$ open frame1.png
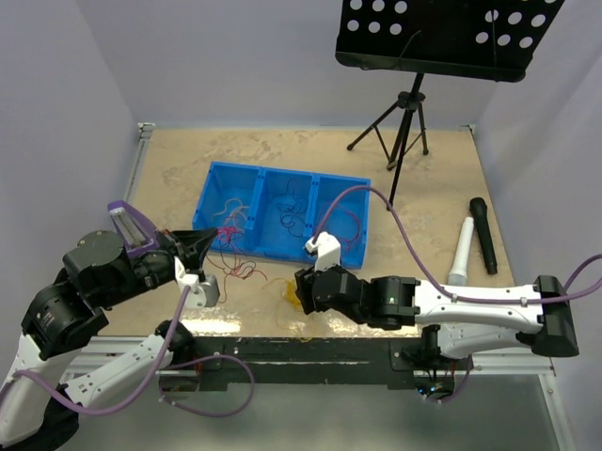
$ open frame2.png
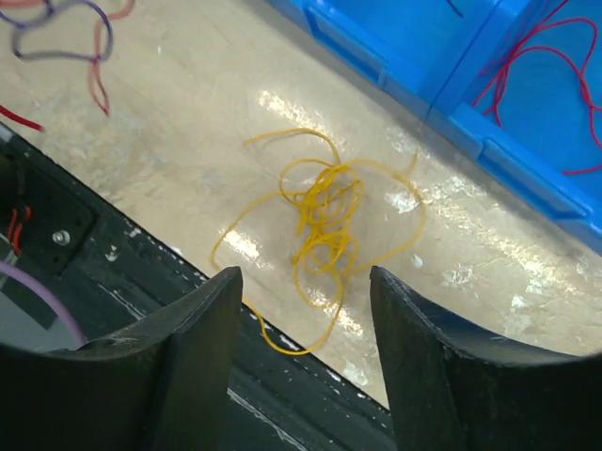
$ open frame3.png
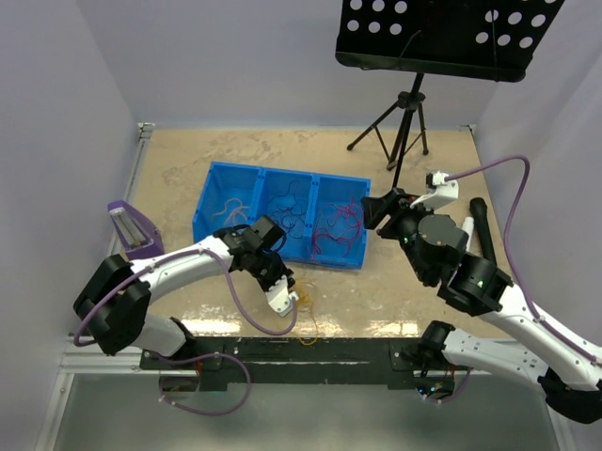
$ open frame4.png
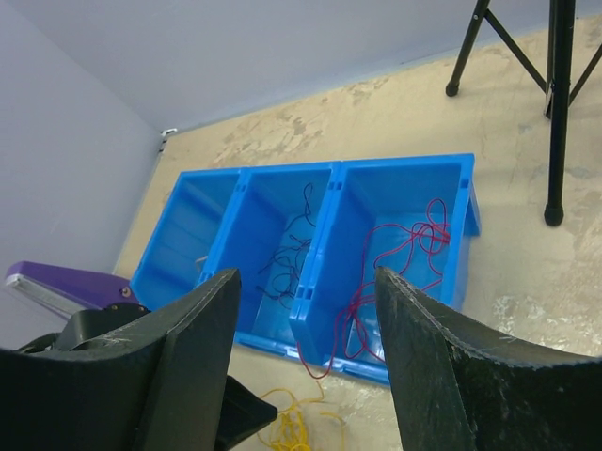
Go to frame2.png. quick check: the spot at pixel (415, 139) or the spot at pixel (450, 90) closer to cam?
the spot at pixel (450, 90)

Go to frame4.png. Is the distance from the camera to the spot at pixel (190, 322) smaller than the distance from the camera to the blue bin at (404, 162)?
yes

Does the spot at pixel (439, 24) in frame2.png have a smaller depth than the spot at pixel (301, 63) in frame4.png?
yes

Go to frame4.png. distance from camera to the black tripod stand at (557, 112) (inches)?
approx. 13.4 inches

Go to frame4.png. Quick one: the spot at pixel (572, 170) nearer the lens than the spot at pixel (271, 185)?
yes

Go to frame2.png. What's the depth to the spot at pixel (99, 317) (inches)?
approx. 12.9 inches

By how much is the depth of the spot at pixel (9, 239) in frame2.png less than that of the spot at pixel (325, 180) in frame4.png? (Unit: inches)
5.4 inches

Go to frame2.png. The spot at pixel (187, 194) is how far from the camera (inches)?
approx. 12.8 inches

